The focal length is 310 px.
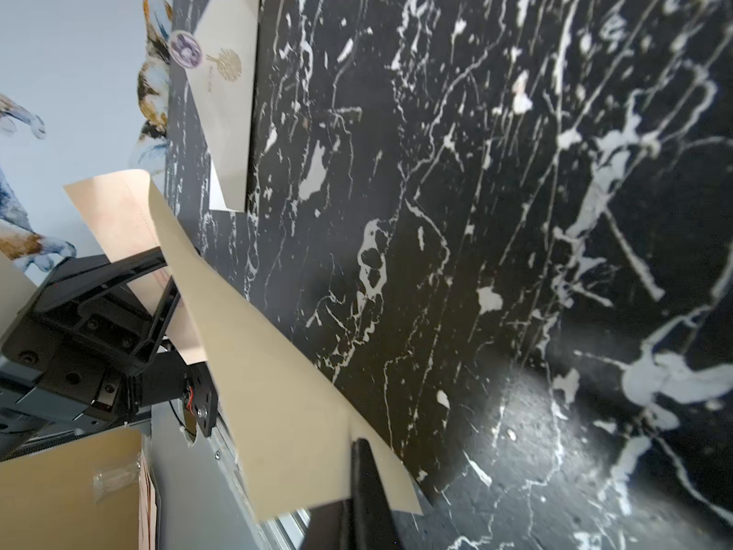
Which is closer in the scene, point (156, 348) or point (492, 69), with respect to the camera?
point (492, 69)

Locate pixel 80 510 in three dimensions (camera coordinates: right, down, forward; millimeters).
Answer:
(-673, 518, 689)

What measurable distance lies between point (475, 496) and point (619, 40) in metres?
0.171

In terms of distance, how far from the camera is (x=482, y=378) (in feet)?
0.451

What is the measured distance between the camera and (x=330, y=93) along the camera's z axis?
20.9cm

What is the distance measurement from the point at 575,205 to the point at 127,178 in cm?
19.7

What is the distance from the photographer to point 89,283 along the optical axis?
0.505ft

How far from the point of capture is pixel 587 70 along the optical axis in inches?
4.36

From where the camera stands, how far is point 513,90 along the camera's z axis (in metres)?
0.127

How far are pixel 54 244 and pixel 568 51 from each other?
0.760 meters

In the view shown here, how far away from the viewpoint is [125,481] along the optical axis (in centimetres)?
73.6

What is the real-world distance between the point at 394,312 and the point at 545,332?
75 millimetres

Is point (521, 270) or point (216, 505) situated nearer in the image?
point (521, 270)

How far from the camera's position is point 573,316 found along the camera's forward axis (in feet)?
0.374

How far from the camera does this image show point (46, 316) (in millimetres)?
147

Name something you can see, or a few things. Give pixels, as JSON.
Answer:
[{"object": "letter paper", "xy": [260, 371]}]

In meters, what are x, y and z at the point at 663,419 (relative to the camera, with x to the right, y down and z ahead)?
(0.091, 0.041, 0.098)

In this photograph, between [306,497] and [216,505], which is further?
[216,505]
